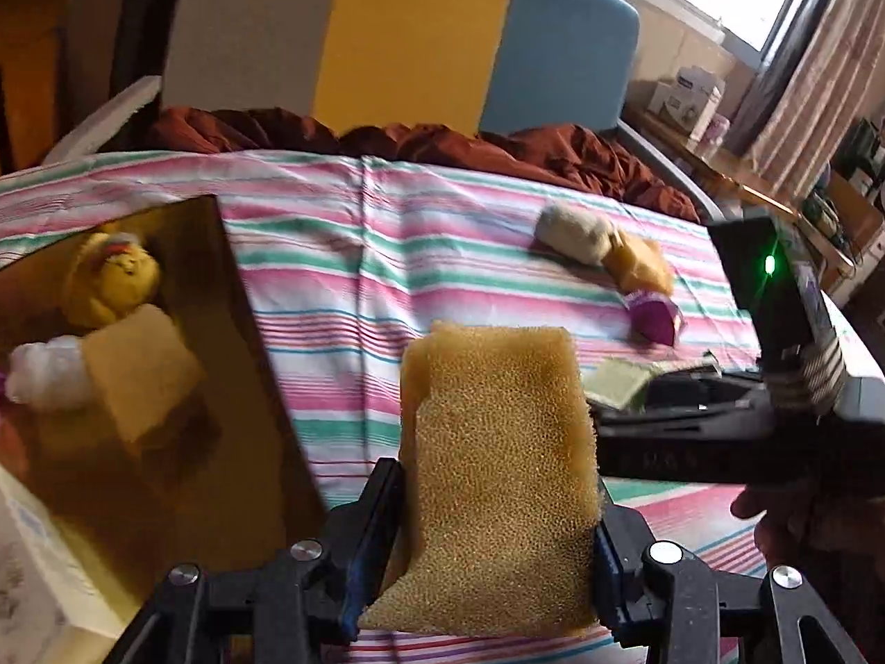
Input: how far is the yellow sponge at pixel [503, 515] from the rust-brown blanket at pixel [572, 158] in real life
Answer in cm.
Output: 67.9 centimeters
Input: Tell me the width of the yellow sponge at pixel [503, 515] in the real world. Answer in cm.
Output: 4.4 centimeters
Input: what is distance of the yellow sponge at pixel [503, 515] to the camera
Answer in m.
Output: 0.091 meters
